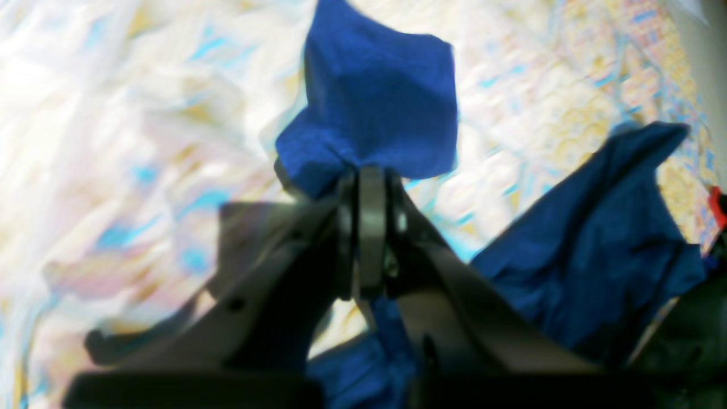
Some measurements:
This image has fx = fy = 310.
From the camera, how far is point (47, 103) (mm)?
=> About 129 millimeters.
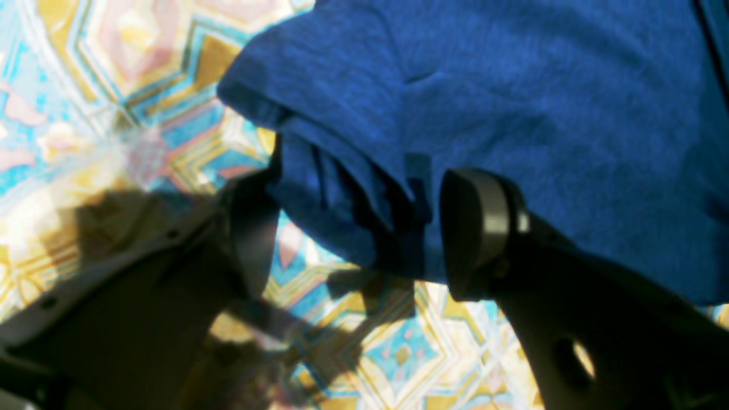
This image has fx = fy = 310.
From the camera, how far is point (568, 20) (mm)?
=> About 154 millimeters.
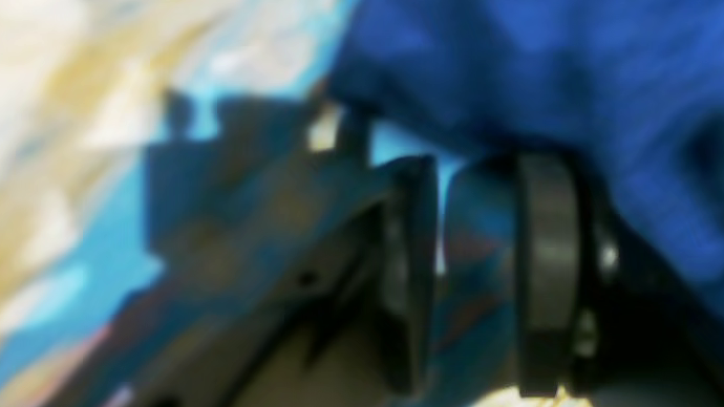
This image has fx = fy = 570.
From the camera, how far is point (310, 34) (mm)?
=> About 113 millimeters.
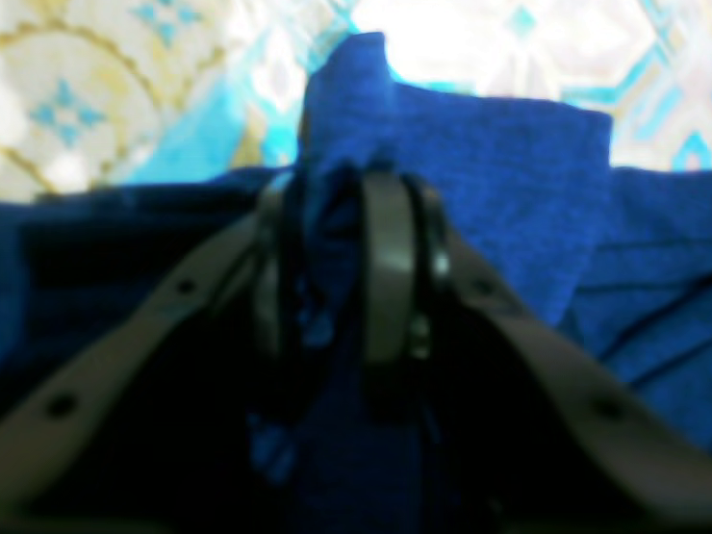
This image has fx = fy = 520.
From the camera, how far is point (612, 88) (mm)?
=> About 131 millimeters.
